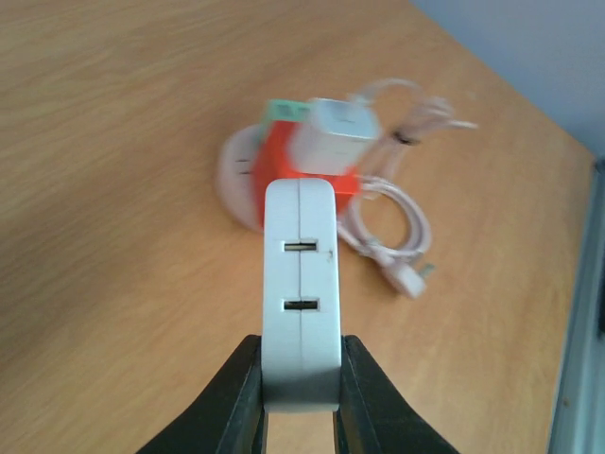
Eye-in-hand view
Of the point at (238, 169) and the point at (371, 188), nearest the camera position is the point at (238, 169).
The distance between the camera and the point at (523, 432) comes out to 0.314 metres.
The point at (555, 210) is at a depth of 0.501 metres.
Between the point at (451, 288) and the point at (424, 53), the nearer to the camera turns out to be the point at (451, 288).
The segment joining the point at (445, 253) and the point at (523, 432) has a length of 0.168 metres.
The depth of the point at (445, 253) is 0.383 metres.
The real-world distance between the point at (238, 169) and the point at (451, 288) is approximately 0.234 metres.
